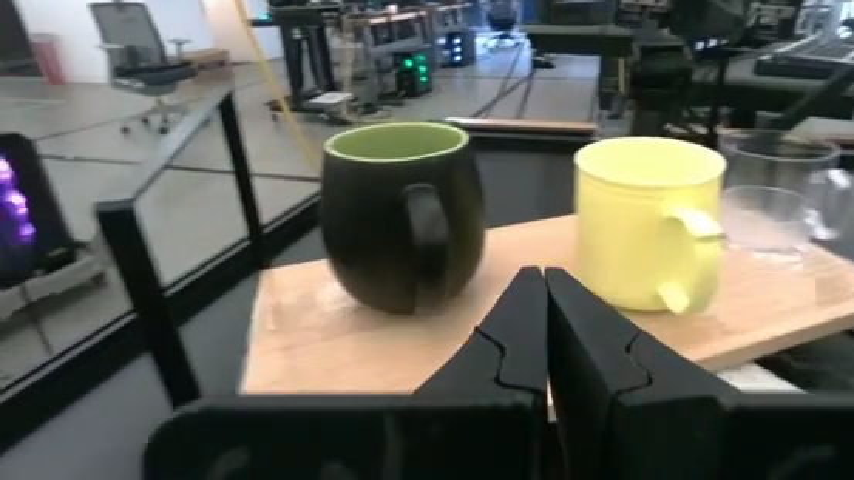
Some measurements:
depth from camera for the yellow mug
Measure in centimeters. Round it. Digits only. 28
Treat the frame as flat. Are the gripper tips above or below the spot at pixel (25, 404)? above
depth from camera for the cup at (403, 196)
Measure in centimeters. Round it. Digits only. 27
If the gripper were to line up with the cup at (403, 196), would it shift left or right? left
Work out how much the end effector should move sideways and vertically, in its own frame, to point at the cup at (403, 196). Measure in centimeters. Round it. 6 to the left, 3 down
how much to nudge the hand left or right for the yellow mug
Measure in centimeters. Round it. 7 to the right
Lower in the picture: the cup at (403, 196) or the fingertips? the fingertips
